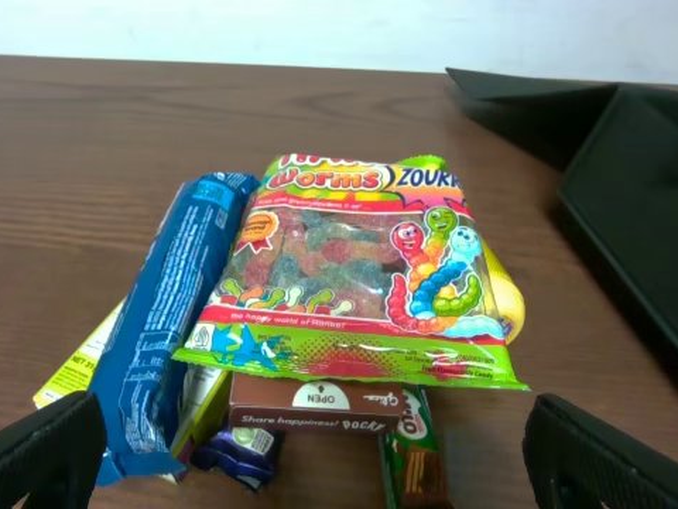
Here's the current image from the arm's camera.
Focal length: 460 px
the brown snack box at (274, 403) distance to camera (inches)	8
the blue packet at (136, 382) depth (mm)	182
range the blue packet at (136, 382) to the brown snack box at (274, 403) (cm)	6
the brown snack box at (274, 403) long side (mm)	73
